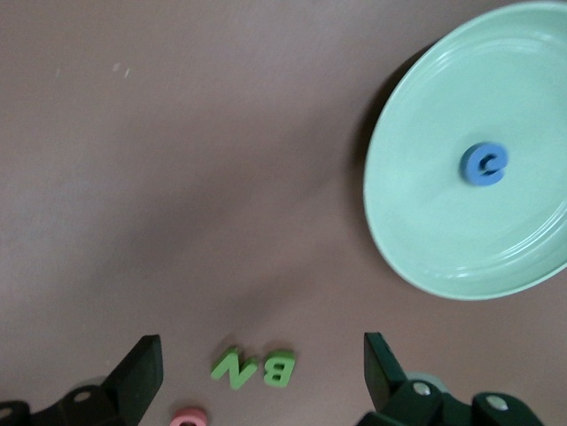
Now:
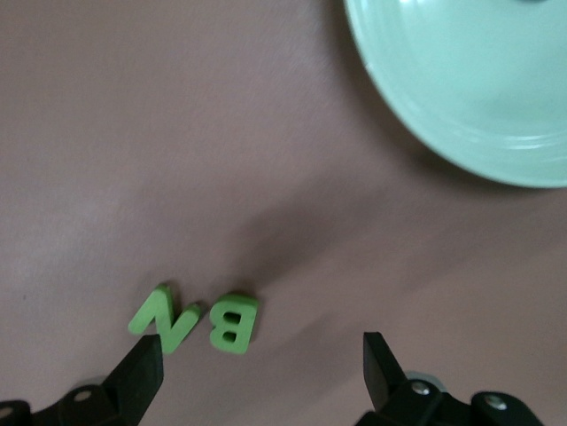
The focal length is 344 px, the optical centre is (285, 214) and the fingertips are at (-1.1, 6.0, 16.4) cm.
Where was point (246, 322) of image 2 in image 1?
[287, 368]
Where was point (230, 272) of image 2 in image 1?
[275, 337]
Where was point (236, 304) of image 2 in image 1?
[282, 358]
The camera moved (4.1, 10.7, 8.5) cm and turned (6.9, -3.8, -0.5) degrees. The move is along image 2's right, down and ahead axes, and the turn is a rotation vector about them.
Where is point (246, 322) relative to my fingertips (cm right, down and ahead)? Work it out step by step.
In image 1: (287, 368)
Lens distortion: small
With the camera's turn undone = (287, 368) rotated by (-6.9, 3.8, 0.5) degrees = (309, 421)
Parallax in y = 421 - 322 = 99 px
Pixels from centre = 421 - 214 = 207 px
Depth = (focal length * move down - pixels from centre * move ahead) / parallax = (344 * 10.7 - 207 * 8.5) / 99 = (3680.8 - 1759.5) / 99 = 1921.3 / 99 = 19.4 cm
Right of the camera = (x - centre x) * depth / focal length = (246 - 285) * 19.4 / 344 = -2.2 cm
Down from the camera = (y - centre y) * depth / focal length = (322 - 214) * 19.4 / 344 = 6.1 cm
Offset = (right, down, depth) - fingertips = (-2.2, 6.1, 19.4) - (-1.1, 6.0, 16.4) = (-1.1, 0.1, 3.0) cm
If I closed now, would that point be between the fingertips? no
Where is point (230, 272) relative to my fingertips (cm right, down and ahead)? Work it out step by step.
In image 1: (275, 337)
Lens distortion: small
With the camera's turn undone = (275, 337) rotated by (-6.9, 3.8, 0.5) degrees = (297, 386)
Parallax in y = 386 - 272 = 114 px
Pixels from centre = 386 - 214 = 172 px
Depth = (focal length * move down - pixels from centre * move ahead) / parallax = (344 * 10.7 - 172 * 8.5) / 114 = (3680.8 - 1462) / 114 = 2218.8 / 114 = 19.5 cm
Right of the camera = (x - centre x) * depth / focal length = (230 - 285) * 19.5 / 344 = -3.1 cm
Down from the camera = (y - centre y) * depth / focal length = (272 - 214) * 19.5 / 344 = 3.3 cm
Offset = (right, down, depth) - fingertips = (-3.1, 3.3, 19.5) - (-1.1, 6.0, 16.4) = (-2.0, -2.7, 3.1) cm
If I closed now, would that point be between the fingertips? no
